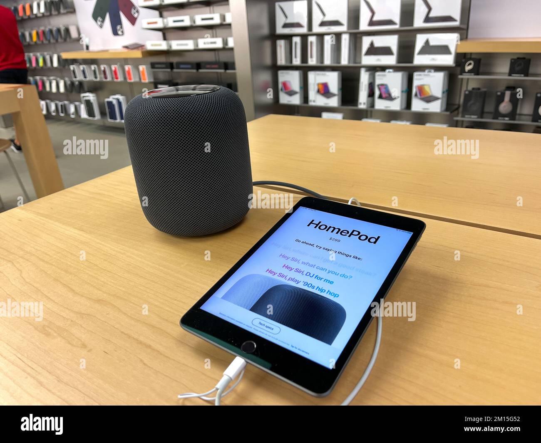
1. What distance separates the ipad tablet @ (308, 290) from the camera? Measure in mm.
409
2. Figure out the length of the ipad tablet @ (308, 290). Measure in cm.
18.8
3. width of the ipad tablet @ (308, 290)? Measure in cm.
11.9
